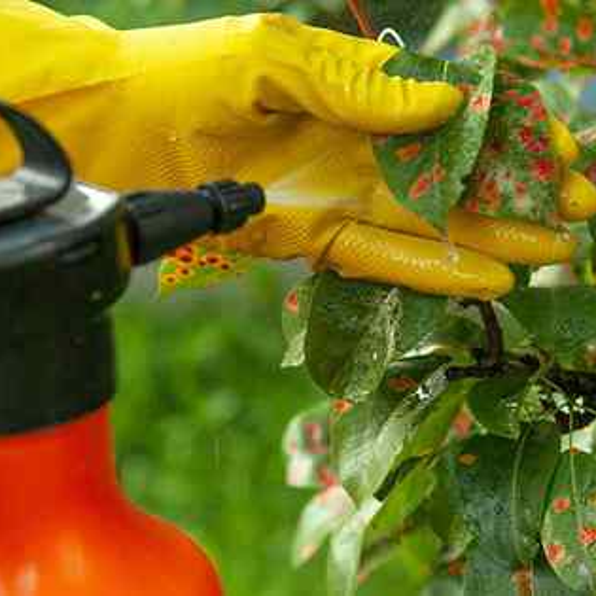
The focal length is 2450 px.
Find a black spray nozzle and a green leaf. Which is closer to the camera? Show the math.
Black spray nozzle: pixel (188, 214), depth ≈ 76.9 cm
Green leaf: pixel (443, 146), depth ≈ 86.6 cm
Depths: 76.9 < 86.6
Closer: black spray nozzle
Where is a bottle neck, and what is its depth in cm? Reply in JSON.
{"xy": [6, 479], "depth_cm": 73.7}
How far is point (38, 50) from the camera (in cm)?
95.8
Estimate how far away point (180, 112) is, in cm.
94.1
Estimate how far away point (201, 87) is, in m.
0.93
